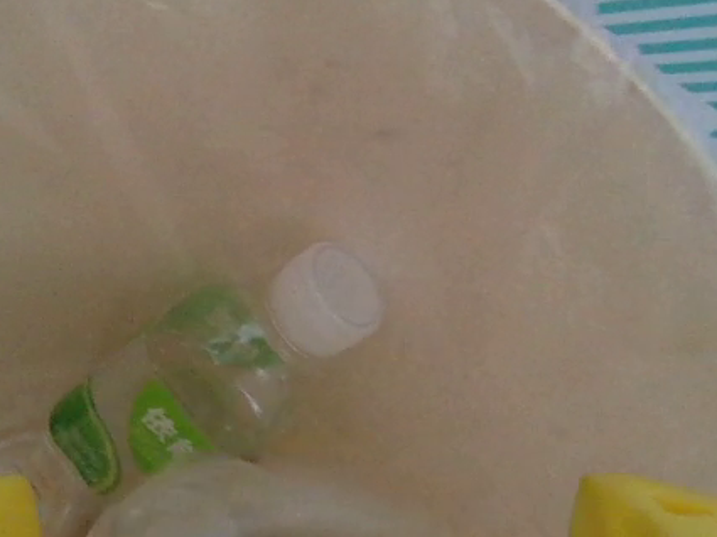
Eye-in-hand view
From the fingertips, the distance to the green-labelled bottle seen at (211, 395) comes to 4.7 inches.
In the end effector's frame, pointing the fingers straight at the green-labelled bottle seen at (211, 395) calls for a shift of 1.1 inches left and 2.3 inches down.
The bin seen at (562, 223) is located 3.6 inches from the end effector's fingertips.
